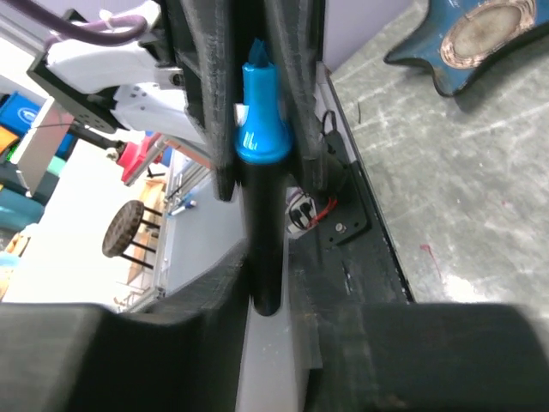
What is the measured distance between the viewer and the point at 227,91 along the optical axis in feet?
0.302

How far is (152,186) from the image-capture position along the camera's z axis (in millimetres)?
2431

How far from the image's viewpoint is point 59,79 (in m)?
0.381

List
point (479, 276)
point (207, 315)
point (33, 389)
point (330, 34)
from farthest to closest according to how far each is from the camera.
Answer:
point (330, 34)
point (479, 276)
point (207, 315)
point (33, 389)

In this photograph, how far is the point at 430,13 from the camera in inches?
18.00

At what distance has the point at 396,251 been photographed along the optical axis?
0.377 meters

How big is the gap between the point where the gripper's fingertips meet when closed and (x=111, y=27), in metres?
0.268

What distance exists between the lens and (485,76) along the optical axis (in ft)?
1.281

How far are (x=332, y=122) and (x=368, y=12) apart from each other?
0.218m

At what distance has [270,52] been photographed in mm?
94

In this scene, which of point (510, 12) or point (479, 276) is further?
point (510, 12)

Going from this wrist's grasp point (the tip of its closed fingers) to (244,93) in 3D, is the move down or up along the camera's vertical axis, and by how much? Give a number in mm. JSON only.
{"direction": "up", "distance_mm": 47}

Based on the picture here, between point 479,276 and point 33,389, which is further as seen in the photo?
point 479,276

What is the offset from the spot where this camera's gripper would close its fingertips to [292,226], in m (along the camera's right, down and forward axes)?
(0.024, 0.015, 0.363)

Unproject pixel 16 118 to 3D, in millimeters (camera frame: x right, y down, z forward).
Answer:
(-1919, -620, 2419)

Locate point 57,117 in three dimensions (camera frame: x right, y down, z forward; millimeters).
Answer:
(-502, -196, 750)

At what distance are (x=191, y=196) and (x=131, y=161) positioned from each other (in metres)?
0.590

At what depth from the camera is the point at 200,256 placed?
2.283 feet

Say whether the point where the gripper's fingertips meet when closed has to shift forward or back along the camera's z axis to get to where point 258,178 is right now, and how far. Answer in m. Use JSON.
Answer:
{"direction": "back", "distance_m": 0.056}

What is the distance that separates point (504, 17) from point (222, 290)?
481 mm

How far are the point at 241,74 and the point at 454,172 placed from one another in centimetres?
33.7

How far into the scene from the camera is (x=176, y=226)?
85.3cm

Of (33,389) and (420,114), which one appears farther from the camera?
(420,114)

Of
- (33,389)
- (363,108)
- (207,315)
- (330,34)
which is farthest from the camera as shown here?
(330,34)

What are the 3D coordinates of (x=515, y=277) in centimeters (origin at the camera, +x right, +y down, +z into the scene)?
(19.9, 6.2, 28.3)

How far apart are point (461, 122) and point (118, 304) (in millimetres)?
2313

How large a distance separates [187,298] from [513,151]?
14.27 inches
